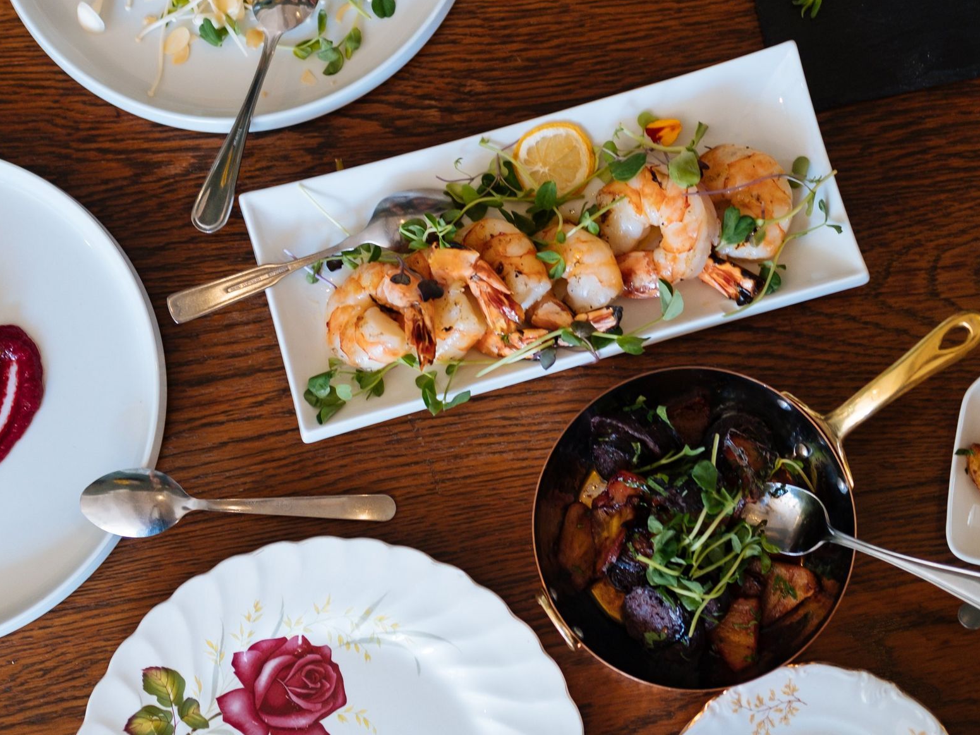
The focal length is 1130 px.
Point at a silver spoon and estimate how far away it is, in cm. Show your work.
Pixel: (172, 504)
Edge pixels: (80, 501), (395, 508)
Apparent size = sqrt((395 - 80)^2 + (508 - 501)^2) = 315 px
Actual size ≈ 18.0 cm
Distance = focal length * actual size / apparent size = 1130 * 18.0 / 315 = 64.6 cm
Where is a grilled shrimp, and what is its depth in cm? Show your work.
Pixel: (663, 217)
Edge pixels: (633, 176), (678, 280)
Apparent size = sqrt((678 - 633)^2 + (280 - 176)^2) = 113 px
Actual size ≈ 6.4 cm
Distance = focal length * actual size / apparent size = 1130 * 6.4 / 113 = 64.0 cm
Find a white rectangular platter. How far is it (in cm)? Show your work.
Pixel: (691, 97)
Edge pixels: (269, 301), (822, 150)
Apparent size = sqrt((822 - 269)^2 + (301 - 150)^2) = 573 px
Actual size ≈ 33.6 cm
Distance = focal length * actual size / apparent size = 1130 * 33.6 / 573 = 66.3 cm
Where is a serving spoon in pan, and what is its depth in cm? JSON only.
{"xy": [812, 529], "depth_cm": 64.9}
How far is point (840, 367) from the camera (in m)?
0.691
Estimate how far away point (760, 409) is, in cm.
66.0
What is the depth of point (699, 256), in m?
0.635
